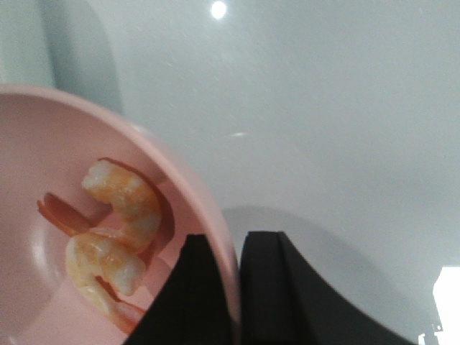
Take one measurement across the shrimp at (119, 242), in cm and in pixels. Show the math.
Actual size ≈ 4.6 cm
Edges: (69, 275), (161, 215)
Size in pixels = √((161 − 69)² + (275 − 215)²) = 110 px
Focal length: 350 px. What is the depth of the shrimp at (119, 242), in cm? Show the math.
Depth = focal length × actual size / size in pixels = 350 × 4.6 / 110 = 14.6 cm
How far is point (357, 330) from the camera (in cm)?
6.6
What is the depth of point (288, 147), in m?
0.181
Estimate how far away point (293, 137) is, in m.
0.180
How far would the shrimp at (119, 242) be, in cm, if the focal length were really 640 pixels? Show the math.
Depth = focal length × actual size / size in pixels = 640 × 4.6 / 110 = 26.8 cm
